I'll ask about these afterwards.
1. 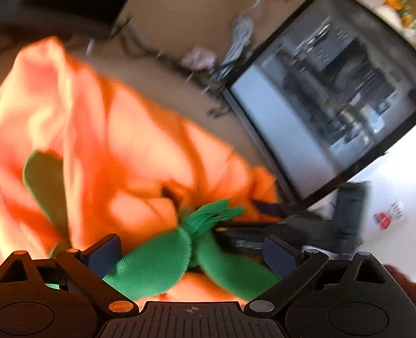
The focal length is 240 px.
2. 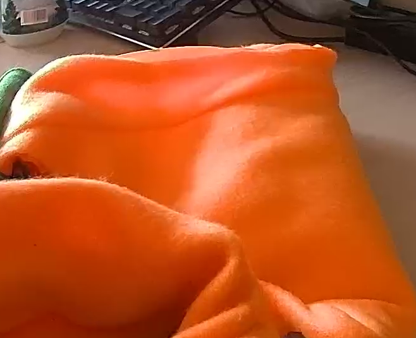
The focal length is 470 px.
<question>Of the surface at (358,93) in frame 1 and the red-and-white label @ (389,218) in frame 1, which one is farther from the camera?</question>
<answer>The red-and-white label @ (389,218) in frame 1.</answer>
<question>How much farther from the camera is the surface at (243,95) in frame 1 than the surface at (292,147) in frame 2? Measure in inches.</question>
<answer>14.4 inches.</answer>
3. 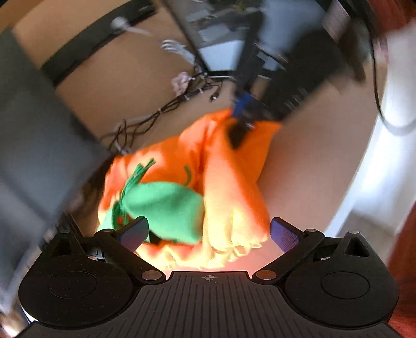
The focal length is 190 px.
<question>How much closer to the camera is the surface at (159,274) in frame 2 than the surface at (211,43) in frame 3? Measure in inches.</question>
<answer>13.2 inches.</answer>
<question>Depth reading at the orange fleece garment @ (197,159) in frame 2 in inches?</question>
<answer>6.5 inches.</answer>
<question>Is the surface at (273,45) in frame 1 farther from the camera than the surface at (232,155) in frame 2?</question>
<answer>Yes.</answer>
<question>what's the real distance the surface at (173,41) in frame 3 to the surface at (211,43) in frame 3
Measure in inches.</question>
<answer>5.4 inches.</answer>
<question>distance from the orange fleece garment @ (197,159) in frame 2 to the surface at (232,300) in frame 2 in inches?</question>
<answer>2.8 inches.</answer>
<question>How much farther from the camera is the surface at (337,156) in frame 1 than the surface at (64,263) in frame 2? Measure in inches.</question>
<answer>11.1 inches.</answer>
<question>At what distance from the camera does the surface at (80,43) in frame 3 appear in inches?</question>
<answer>13.8 inches.</answer>
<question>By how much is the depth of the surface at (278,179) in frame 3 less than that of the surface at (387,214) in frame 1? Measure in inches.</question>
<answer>7.9 inches.</answer>
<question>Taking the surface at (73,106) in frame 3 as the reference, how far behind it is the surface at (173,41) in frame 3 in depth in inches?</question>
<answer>2.9 inches.</answer>
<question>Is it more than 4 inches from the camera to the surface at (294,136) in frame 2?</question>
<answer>Yes.</answer>
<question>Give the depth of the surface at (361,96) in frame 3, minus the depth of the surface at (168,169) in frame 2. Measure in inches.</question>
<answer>3.2 inches.</answer>
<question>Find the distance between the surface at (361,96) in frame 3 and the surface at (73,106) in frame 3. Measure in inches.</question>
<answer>26.3 inches.</answer>
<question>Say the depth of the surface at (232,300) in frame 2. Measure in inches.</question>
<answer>4.0 inches.</answer>
